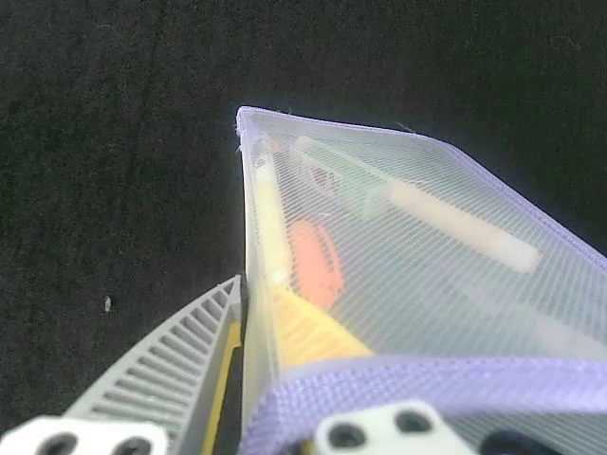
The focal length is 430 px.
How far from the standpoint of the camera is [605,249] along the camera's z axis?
0.268 metres

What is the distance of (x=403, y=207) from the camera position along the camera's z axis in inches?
8.59

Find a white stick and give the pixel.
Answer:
[465, 227]

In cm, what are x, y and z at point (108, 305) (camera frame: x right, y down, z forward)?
(-10.5, 4.8, 24.6)

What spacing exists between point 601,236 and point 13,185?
13.60 inches

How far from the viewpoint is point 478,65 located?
24.9cm

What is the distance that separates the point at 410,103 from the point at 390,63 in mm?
25

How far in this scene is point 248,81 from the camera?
9.40 inches

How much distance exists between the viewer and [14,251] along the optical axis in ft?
0.785

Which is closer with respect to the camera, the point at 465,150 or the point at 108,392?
the point at 108,392

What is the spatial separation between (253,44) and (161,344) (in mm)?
187

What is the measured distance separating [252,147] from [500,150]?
0.147 metres

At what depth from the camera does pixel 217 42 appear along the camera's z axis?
0.235 m

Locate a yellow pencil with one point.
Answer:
(267, 218)

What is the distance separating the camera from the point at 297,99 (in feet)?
0.795

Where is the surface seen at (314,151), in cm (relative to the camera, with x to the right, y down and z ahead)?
(1.2, -3.8, 23.2)

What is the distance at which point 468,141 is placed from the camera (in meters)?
0.253

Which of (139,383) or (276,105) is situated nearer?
(139,383)

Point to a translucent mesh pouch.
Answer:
(398,275)
